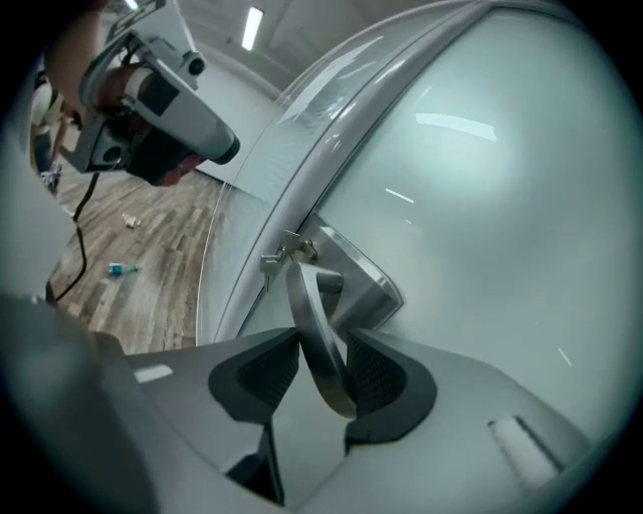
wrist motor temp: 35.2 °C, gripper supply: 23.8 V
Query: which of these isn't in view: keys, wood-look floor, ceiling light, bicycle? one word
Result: Bicycle
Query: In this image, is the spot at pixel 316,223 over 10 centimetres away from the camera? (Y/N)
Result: Y
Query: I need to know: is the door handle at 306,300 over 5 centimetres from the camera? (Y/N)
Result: Y
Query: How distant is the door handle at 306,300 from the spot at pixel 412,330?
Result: Approximately 8.4 centimetres
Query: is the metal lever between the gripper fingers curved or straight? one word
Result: Curved
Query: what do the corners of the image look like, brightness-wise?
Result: Dark, almost black
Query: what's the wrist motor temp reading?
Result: 35.2 °C
